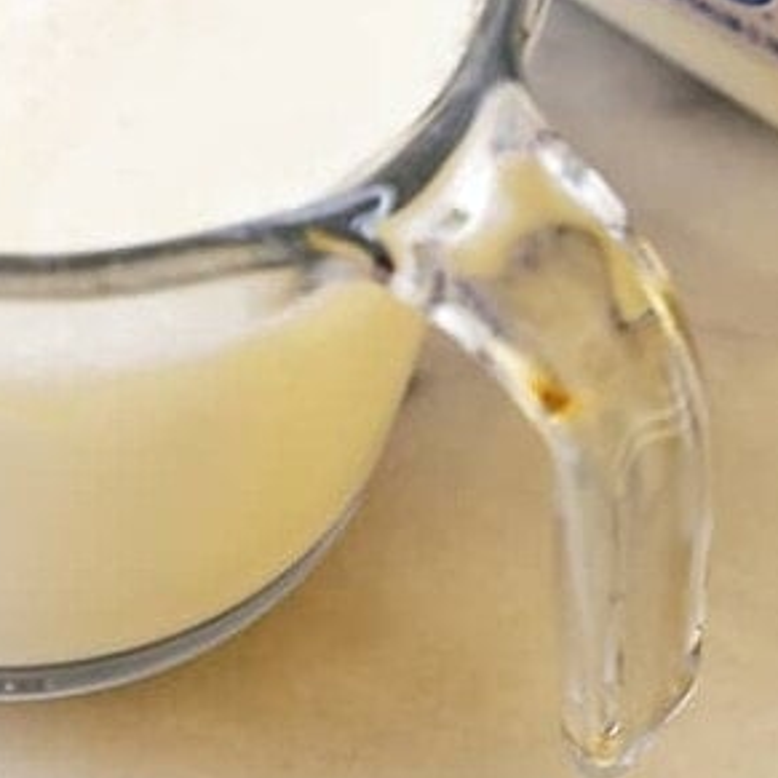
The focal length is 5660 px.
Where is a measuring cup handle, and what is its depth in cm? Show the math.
Position in the image: (586, 405)
Endpoints: (495, 94), (667, 720)
Apparent size = sqrt((667 - 495)**2 + (720 - 94)**2) = 649 px
Real size ~ 6.6 cm
Distance = focal length * real size / apparent size = 5660 * 6.6 / 649 = 57.6 cm
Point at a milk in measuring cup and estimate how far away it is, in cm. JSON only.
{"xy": [4, 81], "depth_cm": 62.2}
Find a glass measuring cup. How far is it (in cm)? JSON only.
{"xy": [73, 364], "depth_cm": 59.0}
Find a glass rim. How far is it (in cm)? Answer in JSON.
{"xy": [89, 266], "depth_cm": 56.9}
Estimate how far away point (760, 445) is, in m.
0.692
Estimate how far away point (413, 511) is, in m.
0.684
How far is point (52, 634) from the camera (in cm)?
64.6
